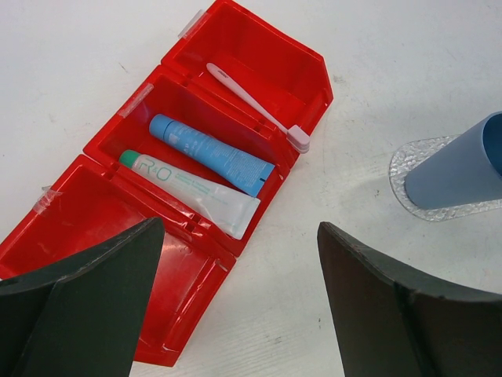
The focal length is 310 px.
The separation between the fingertips and the whitish tube at (227, 207) measures 0.172 m.
The left/right gap between the gripper fingers and the blue cup at (463, 174) measures 0.220 m right.
The blue tube at (243, 169) lies roughly 0.194 m from the fingertips.
The sideways correction needed to align the end effector with the toothbrush at (296, 137) is 0.053 m right.
